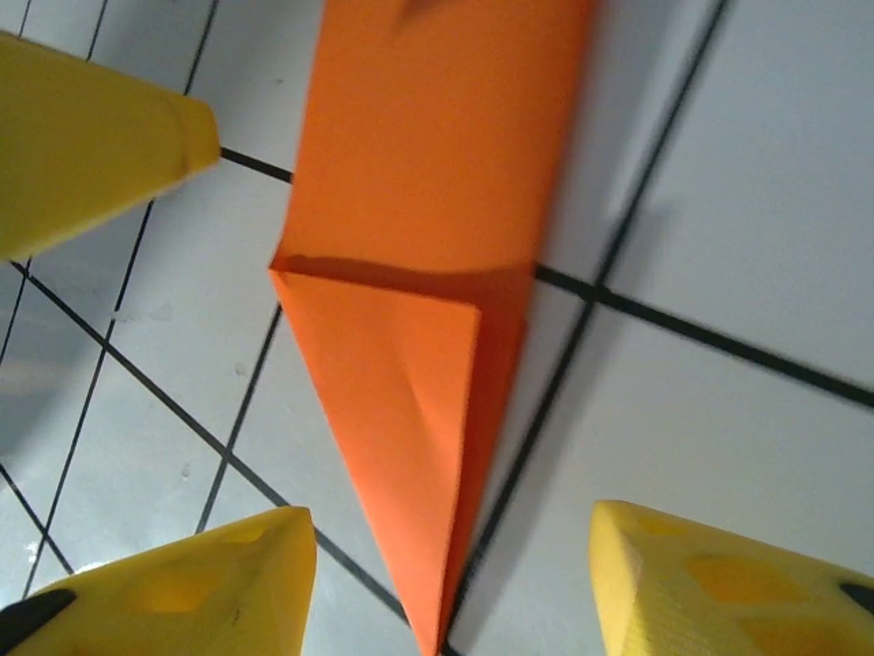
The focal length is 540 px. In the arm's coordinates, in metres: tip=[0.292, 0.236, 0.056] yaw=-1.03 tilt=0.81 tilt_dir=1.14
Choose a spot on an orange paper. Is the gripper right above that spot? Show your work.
Orange paper: at (441, 105)
Where the gripper would land: (543, 501)
Offset right in the picture ≈ -0.020 m
Offset up in the picture ≈ 0.108 m
Picture right, in the arm's axes = (cos(yaw), sin(yaw)) = (cos(-1.03), sin(-1.03)) = (0.515, -0.857)
Picture up, in the arm's axes = (-sin(yaw), cos(yaw)) = (0.857, 0.515)
Move = offset right × picture right + offset up × picture up = -0.020 × (0.515, -0.857) + 0.108 × (0.857, 0.515) = (0.082, 0.073) m
Goal = tip + move = (0.292, 0.236) + (0.082, 0.073) = (0.374, 0.309) m
Length of the move = √(0.082² + 0.073²) = 0.110 m
Lined up (within 0.02 m)? 0.110 ≥ 0.02, so no
